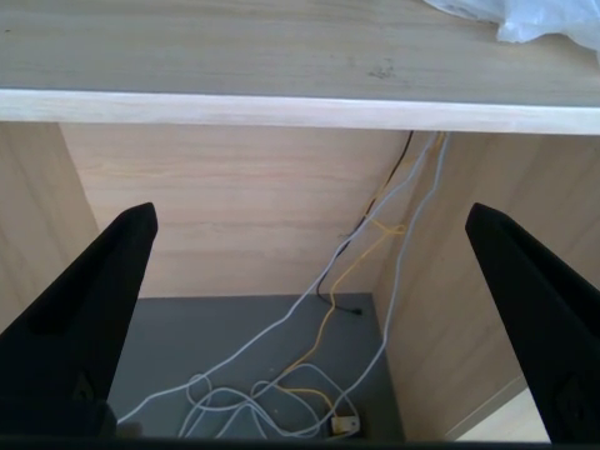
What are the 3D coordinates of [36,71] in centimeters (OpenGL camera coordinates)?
(-14.1, 8.2, -21.2)

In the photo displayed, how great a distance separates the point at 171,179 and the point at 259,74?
2.203 feet

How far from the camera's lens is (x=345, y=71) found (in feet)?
0.781

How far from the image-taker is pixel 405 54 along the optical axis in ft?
0.841

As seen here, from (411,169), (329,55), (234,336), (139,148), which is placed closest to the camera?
(329,55)

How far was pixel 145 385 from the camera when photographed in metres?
1.004

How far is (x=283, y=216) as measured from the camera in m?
0.967

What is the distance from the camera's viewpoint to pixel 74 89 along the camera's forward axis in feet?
0.670

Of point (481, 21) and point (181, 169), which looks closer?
point (481, 21)

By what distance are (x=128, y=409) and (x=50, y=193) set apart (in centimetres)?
57.7

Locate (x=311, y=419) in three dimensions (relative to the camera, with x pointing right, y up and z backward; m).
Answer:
(0.028, -0.485, -1.002)

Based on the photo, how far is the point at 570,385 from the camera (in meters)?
0.087

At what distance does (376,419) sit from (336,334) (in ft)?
0.772

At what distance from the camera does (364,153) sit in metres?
0.855

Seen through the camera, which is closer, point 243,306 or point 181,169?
point 181,169

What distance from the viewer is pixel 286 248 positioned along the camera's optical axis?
41.47 inches

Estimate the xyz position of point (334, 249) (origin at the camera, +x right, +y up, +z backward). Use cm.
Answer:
(8.7, -6.7, -107.6)

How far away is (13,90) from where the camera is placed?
19.8cm

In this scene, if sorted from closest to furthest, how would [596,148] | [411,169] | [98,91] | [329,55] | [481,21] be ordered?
[98,91] < [329,55] < [481,21] < [596,148] < [411,169]

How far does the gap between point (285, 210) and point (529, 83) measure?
28.55 inches

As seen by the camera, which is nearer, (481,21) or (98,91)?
(98,91)

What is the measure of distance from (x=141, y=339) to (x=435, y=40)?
3.430 ft

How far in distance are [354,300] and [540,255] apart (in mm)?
1130
